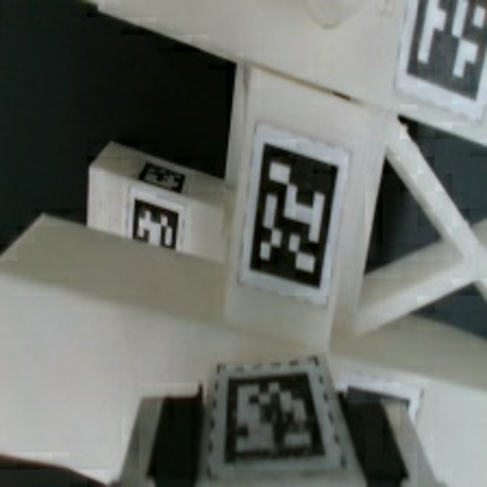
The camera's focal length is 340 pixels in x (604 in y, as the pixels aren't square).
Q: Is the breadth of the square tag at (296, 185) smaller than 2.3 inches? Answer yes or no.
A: Yes.
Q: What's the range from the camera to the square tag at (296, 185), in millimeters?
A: 89
